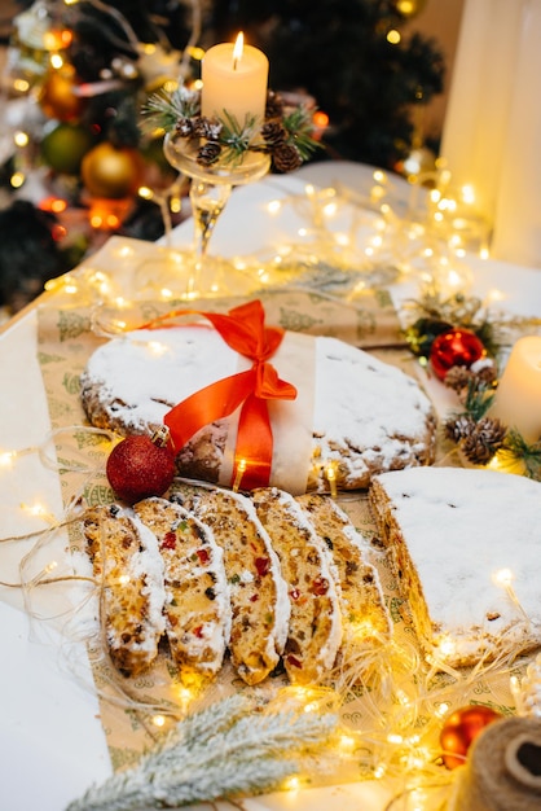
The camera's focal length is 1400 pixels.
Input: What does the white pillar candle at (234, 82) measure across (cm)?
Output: 5.2
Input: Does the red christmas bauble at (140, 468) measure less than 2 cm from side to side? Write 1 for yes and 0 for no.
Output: 0
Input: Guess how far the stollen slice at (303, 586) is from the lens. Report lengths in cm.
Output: 95.7
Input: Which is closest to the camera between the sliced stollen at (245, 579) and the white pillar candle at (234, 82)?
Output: sliced stollen
